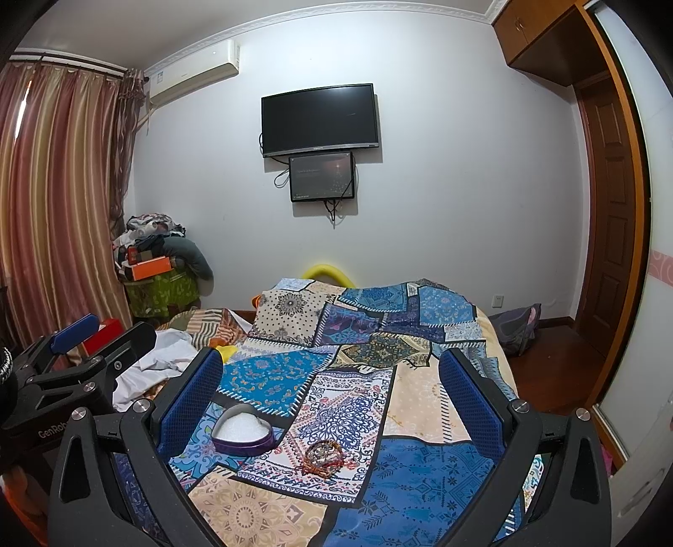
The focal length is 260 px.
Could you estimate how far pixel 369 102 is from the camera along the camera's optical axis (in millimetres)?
1298

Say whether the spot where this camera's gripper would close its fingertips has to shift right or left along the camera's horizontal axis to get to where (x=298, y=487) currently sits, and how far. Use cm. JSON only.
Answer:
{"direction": "left", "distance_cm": 3.5}

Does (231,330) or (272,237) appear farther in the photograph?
(272,237)

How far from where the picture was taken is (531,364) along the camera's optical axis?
3.979 feet

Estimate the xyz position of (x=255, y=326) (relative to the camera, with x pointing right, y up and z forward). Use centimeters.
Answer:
(-24.3, -16.0, 83.8)

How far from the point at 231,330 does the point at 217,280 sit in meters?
0.853

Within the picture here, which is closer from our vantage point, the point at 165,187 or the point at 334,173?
the point at 334,173

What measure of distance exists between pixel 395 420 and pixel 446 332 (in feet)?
1.470

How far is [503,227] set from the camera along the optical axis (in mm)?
1426

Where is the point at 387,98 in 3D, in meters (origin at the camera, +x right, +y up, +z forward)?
(0.375, 1.135, 1.326)

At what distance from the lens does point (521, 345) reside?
4.233 ft

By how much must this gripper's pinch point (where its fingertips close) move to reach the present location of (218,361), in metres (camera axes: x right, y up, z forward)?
(-0.049, 0.000, -0.026)

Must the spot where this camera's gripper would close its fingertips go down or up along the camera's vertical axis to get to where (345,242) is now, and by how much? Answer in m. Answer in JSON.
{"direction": "up", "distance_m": 0.265}

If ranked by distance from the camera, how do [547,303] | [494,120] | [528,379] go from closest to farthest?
[528,379] → [494,120] → [547,303]

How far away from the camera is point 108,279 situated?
1377mm

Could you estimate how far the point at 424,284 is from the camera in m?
0.967

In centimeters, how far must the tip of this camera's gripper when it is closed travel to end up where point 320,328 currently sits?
69.8

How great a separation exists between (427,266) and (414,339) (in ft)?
3.472

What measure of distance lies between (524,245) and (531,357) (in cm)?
77.0

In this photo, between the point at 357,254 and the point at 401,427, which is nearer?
the point at 401,427

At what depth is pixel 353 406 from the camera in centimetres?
37.7

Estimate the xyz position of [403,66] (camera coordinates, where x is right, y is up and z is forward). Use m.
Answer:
(0.495, 1.390, 1.230)

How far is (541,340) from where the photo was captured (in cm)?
142.1

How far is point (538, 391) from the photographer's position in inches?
38.93

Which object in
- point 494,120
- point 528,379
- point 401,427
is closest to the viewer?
point 401,427

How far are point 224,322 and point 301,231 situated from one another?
791 millimetres

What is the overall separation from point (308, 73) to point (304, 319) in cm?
159.9
